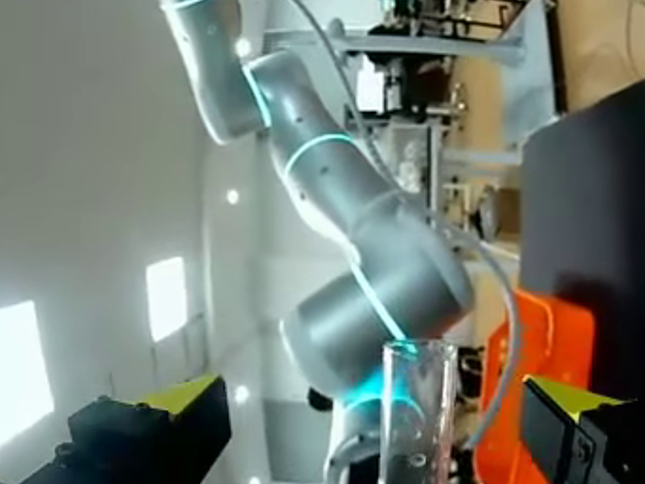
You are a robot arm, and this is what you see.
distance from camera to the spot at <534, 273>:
0.55 m
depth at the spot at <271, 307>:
5.19 m
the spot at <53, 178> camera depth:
1.83 m
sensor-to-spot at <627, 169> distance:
0.31 m
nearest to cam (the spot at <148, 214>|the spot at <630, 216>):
The spot at <630, 216>
